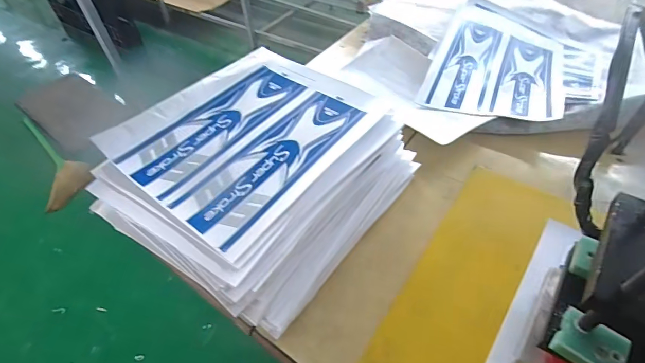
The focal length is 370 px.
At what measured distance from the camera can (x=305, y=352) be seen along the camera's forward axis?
41.6 cm

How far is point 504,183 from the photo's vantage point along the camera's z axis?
0.57 meters

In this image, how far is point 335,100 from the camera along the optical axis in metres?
0.53

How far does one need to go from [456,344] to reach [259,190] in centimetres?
27.9

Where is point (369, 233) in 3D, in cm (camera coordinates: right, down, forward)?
(6.5, 7.2, 51.1)

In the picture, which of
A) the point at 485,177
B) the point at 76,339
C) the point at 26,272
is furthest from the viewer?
the point at 26,272

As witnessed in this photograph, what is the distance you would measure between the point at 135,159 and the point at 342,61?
1.649 feet

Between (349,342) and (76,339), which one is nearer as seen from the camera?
(349,342)

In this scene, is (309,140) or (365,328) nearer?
(365,328)

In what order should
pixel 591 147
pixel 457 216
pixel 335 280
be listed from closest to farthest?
1. pixel 591 147
2. pixel 335 280
3. pixel 457 216

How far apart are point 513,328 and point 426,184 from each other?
23.2 cm

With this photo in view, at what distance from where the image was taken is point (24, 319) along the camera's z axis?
4.960 feet

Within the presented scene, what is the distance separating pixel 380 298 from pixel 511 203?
253mm

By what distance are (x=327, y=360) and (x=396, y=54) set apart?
23.82 inches

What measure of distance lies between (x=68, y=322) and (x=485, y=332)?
5.492 feet

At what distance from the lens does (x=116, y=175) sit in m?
0.44

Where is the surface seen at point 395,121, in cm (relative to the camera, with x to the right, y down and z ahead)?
(9.9, -8.2, 49.9)

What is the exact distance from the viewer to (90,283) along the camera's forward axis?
1575mm

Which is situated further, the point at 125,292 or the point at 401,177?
the point at 125,292

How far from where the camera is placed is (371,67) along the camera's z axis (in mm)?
776

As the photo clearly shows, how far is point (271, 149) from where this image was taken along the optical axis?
472 mm

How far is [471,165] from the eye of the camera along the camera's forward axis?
0.59 metres

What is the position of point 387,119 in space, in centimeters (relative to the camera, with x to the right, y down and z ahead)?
(8.7, -8.4, 49.3)
